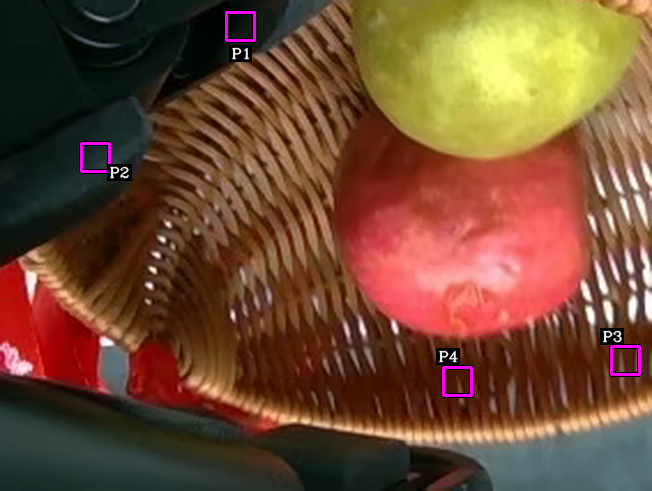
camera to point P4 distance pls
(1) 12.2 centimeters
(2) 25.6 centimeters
(2) 25.6 centimeters

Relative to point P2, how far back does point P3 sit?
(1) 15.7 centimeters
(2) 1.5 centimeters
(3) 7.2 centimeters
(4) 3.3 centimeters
(1) 15.7 centimeters

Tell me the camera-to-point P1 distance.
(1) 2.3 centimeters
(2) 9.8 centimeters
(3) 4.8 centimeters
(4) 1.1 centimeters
(2) 9.8 centimeters

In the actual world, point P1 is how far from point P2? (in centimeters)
2.4 centimeters.

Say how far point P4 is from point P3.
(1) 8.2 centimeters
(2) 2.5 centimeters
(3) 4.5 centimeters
(3) 4.5 centimeters

